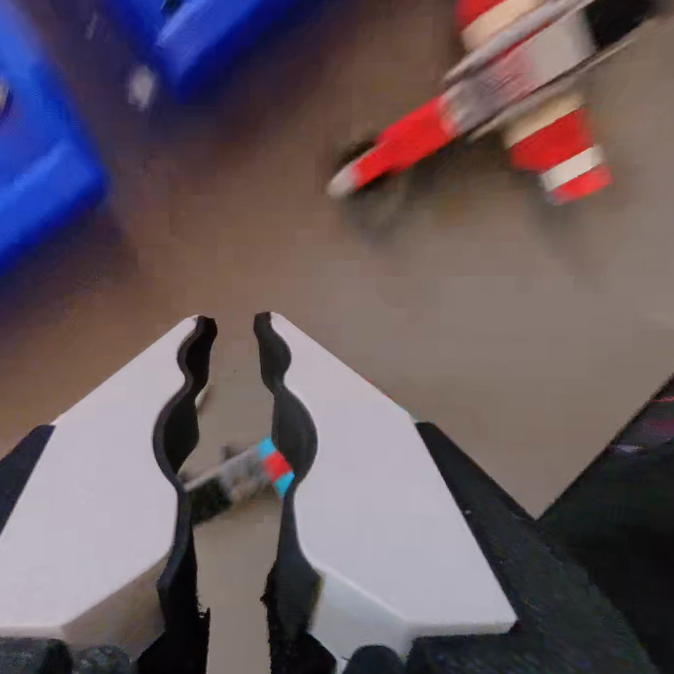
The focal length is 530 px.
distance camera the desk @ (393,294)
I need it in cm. 25
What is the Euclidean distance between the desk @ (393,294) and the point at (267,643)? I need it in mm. 189
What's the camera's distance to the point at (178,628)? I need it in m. 0.24
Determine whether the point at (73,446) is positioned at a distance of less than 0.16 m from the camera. yep
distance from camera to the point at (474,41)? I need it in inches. 9
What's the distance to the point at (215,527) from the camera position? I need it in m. 0.25
